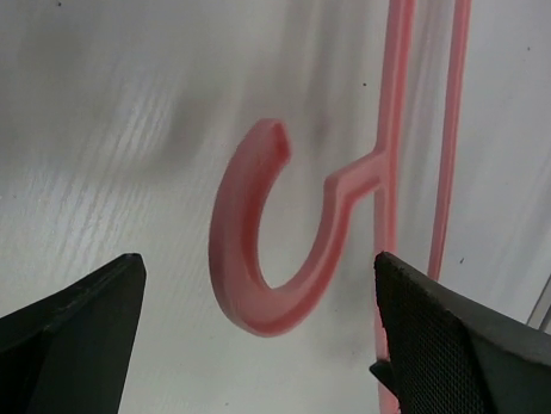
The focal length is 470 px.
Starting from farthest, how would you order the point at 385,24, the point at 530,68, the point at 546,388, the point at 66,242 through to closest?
the point at 530,68 → the point at 385,24 → the point at 66,242 → the point at 546,388

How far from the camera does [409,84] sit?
0.299m

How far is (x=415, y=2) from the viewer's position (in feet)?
0.899

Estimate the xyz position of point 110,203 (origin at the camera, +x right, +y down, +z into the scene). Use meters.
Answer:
(-0.070, -0.002, 0.194)

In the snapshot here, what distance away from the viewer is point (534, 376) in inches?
2.45

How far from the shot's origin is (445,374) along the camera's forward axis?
9.2cm

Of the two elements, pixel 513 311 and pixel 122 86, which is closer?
pixel 122 86

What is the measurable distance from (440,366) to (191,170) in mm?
148

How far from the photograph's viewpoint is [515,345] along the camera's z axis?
78mm

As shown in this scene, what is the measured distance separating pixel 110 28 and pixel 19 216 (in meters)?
0.079

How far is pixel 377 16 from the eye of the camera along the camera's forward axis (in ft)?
0.847

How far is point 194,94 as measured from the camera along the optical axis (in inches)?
7.96

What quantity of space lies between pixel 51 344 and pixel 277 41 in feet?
0.579

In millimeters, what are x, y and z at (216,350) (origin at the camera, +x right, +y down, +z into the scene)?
(-35, 84, 272)

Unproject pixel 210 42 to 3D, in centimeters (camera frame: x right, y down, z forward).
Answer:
(-2.8, -7.1, 19.8)

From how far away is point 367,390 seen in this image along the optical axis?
425mm

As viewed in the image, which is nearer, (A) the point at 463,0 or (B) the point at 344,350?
(A) the point at 463,0

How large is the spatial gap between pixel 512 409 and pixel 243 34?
182 millimetres

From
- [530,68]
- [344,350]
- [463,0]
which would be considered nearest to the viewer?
[463,0]

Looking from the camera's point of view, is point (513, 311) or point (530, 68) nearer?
point (530, 68)

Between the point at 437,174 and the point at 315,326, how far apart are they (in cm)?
14.8

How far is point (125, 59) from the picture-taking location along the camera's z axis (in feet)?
0.579

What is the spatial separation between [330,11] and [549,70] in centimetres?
28.9
